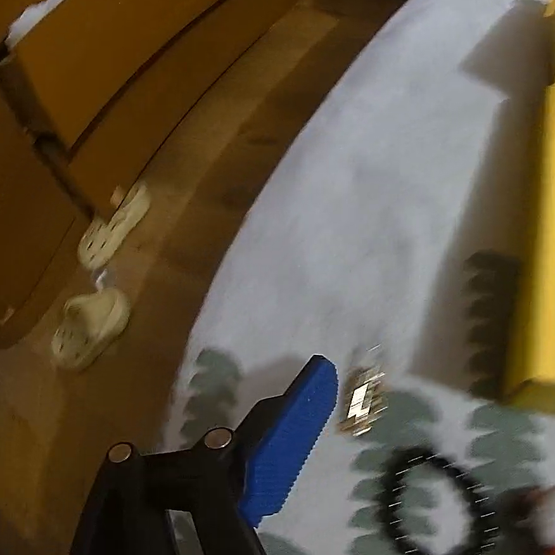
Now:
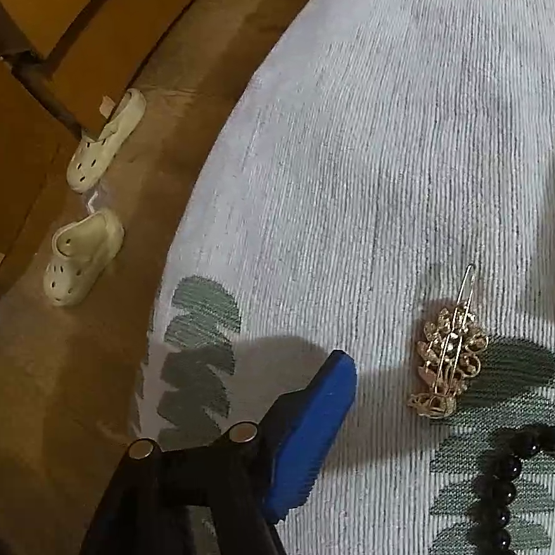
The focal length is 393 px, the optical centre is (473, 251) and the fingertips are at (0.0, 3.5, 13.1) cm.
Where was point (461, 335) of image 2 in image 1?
[373, 387]
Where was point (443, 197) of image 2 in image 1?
[365, 303]
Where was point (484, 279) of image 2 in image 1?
[388, 353]
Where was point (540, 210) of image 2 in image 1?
[426, 312]
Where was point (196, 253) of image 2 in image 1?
[213, 331]
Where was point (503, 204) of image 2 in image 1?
[401, 308]
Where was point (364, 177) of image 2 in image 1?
[319, 290]
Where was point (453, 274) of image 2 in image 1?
[369, 350]
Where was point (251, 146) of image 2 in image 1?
[248, 266]
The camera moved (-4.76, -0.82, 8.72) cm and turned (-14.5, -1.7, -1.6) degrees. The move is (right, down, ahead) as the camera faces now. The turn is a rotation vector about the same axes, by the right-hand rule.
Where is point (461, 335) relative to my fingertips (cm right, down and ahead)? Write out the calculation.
Same point in image 1: (373, 387)
Lens distortion: too large to triangulate
Depth by eye ≈ 13.2 cm
Right of the camera = (x - centre x) * depth / focal length = (461 - 473) * 13.2 / 393 = -0.4 cm
Down from the camera = (y - centre y) * depth / focal length = (335 - 251) * 13.2 / 393 = 2.8 cm
From the fingertips = (right, down, depth) - fingertips = (-0.4, 2.8, 13.2) - (0.0, 3.5, 13.1) = (-0.4, -0.7, 0.1) cm
If I closed now, would that point be between the fingertips? yes
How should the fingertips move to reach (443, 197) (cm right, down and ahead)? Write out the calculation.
Same point in image 1: (365, 303)
Lens distortion: too large to triangulate
Depth by eye ≈ 14.7 cm
Right of the camera = (x - centre x) * depth / focal length = (443 - 473) * 14.7 / 393 = -1.1 cm
Down from the camera = (y - centre y) * depth / focal length = (197 - 251) * 14.7 / 393 = -2.0 cm
From the fingertips = (right, down, depth) - fingertips = (-1.1, -2.0, 14.7) - (0.0, 3.5, 13.1) = (-1.1, -5.5, 1.6) cm
If I closed now, would that point be between the fingertips? no
